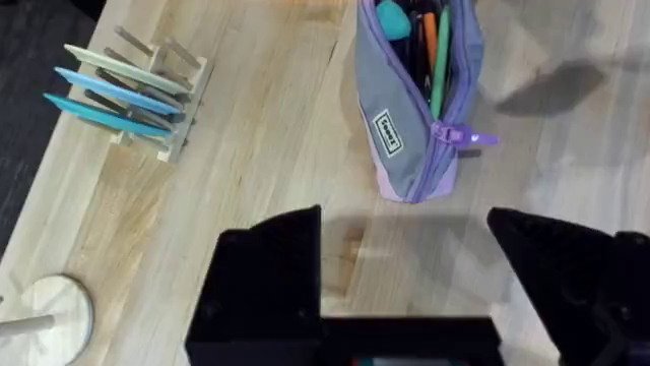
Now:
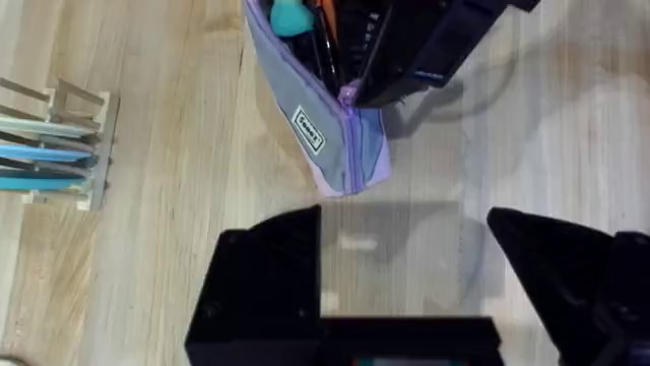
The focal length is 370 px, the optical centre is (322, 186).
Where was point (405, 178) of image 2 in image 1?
[468, 196]
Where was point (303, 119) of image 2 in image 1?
[385, 122]
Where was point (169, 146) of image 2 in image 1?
[249, 119]
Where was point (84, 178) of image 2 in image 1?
[170, 131]
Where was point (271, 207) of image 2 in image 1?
[332, 196]
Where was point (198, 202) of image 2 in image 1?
[265, 176]
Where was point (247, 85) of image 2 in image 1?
[333, 77]
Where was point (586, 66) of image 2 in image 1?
out of view
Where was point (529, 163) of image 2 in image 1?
[598, 209]
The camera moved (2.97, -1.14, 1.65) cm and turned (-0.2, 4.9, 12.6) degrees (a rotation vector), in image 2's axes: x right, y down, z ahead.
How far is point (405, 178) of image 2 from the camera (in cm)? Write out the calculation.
Match in image 1: (468, 196)
Lens distortion: small
Corrected for the turn = (468, 196) rotated by (0.2, -4.9, -12.6) degrees = (431, 167)
Parallax in x = 431 - 405 = 26 px
Pixels from centre = 431 - 322 = 109 px
Depth = (focal length * move right - pixels from centre * move ahead) / parallax = (370 * 2.97 - 109 * 1.65) / 26 = (1098.9 - 179.85) / 26 = 919.05 / 26 = 35.3 cm
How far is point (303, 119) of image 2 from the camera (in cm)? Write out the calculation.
Match in image 1: (385, 122)
Lens distortion: small
Corrected for the turn = (385, 122) rotated by (0.2, -4.9, -12.6) degrees = (338, 113)
Parallax in x = 338 - 303 = 35 px
Pixels from centre = 338 - 322 = 16 px
Depth = (focal length * move right - pixels from centre * move ahead) / parallax = (370 * 2.97 - 16 * 1.65) / 35 = (1098.9 - 26.4) / 35 = 1072.5 / 35 = 30.6 cm
